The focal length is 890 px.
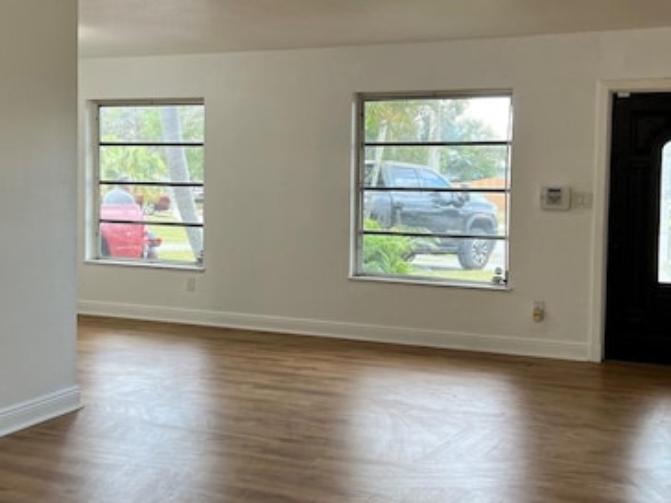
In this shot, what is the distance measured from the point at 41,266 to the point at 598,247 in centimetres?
384

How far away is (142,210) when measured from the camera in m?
7.94

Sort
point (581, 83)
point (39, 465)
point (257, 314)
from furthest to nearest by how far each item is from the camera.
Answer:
point (257, 314), point (581, 83), point (39, 465)

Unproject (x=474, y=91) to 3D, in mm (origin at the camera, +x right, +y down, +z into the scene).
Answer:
(1033, -1196, 6609)

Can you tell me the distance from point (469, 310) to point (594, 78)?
1911 mm

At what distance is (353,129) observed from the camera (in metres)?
7.00

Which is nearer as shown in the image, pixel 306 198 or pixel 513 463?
pixel 513 463

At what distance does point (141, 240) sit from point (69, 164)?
343 centimetres

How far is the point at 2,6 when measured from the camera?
410cm

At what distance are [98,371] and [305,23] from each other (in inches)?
106

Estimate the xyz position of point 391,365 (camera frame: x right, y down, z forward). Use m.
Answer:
(0.38, 0.78, 6.14)

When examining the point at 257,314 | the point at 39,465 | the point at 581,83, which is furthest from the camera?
the point at 257,314

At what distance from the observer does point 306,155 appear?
282 inches

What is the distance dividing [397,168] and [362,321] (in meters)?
1.24

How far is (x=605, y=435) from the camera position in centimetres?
456

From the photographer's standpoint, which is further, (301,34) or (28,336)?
(301,34)

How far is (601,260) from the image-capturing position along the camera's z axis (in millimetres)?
6349

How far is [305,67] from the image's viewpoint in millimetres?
7084

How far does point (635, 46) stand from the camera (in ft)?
20.1

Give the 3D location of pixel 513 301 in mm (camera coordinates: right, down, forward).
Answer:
(1312, 365, 6634)

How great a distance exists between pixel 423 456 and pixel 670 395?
2.07 m

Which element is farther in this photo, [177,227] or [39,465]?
[177,227]

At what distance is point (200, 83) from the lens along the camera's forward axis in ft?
24.5
